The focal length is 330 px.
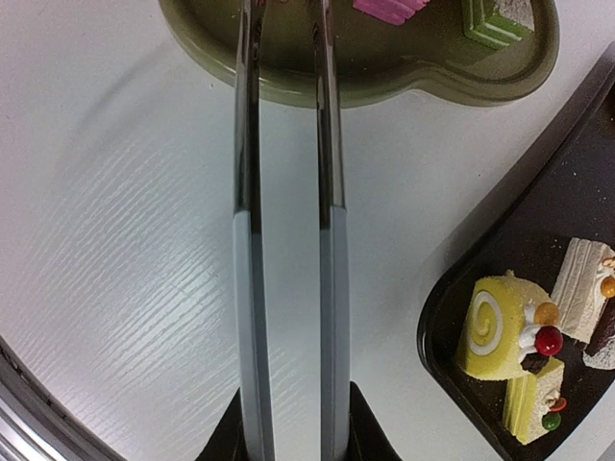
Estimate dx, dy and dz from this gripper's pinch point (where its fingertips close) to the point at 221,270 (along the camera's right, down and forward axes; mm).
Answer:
(-37, -33, 62)

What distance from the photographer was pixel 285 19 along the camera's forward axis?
0.451 ft

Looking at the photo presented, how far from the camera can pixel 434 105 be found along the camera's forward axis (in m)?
0.158

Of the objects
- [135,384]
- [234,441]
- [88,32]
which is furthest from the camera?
[135,384]

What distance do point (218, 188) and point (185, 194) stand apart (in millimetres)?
16

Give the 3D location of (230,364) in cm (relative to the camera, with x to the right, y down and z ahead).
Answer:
(-3.7, 7.1, 16.3)

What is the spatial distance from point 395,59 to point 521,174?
0.344 ft

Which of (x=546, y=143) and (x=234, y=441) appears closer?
(x=234, y=441)

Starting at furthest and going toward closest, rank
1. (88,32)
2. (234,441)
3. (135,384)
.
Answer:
(135,384) > (88,32) > (234,441)

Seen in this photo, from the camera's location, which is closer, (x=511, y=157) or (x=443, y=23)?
(x=443, y=23)

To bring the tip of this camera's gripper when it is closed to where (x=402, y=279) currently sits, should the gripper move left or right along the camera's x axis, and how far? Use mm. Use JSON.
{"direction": "right", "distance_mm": 54}

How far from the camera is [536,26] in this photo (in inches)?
5.98

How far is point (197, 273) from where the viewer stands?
6.07 inches

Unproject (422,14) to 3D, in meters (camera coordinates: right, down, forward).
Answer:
(0.067, -0.118, 0.146)

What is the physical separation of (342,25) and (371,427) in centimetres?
16.7

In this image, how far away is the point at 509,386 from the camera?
18.6cm

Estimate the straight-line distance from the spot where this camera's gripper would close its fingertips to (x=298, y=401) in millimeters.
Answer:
90

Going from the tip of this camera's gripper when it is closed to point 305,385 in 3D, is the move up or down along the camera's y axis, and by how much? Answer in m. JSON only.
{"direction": "down", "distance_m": 0.034}

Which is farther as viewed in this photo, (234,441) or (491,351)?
(491,351)

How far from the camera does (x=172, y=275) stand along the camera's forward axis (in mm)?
153

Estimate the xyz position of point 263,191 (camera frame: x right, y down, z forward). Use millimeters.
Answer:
(-17, -18, 153)

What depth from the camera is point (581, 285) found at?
0.526 ft

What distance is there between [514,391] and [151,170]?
0.265 metres

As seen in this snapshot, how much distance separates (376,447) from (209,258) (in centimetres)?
11.5

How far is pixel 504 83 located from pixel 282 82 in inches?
4.93

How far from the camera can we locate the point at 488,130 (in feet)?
0.538

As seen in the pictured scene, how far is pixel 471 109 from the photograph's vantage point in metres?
0.161
